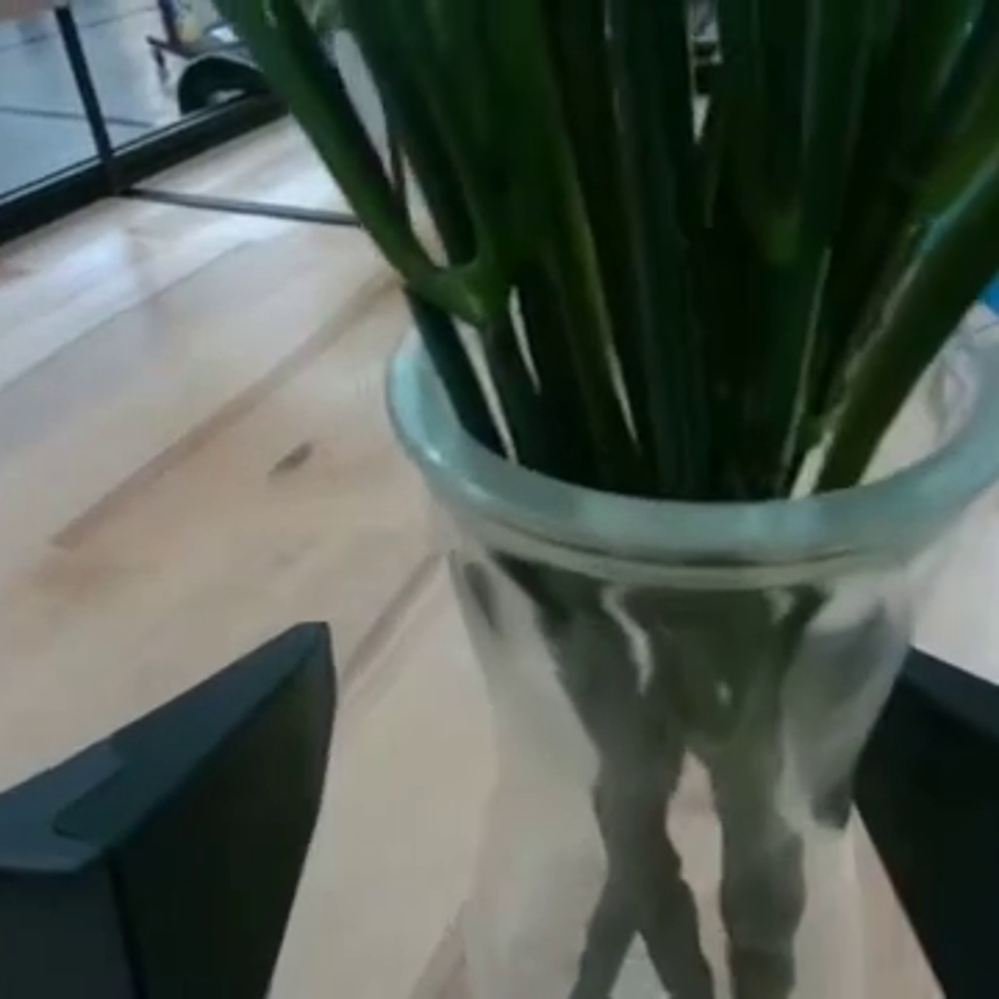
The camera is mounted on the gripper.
Straight-line range from the fingertips to the vase: 4 centimetres.
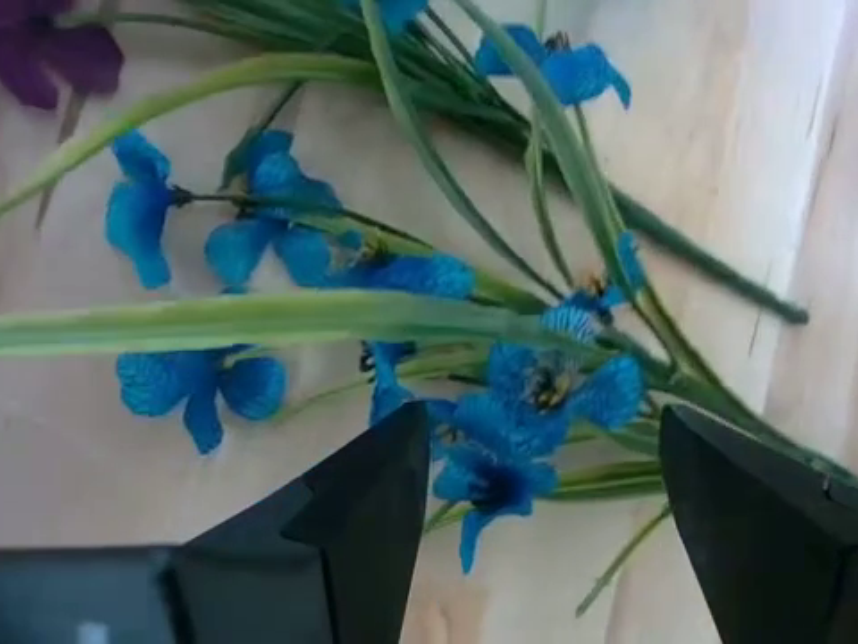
Straight-line range from the fingertips to the thin stem at [646, 533]: 13 centimetres.
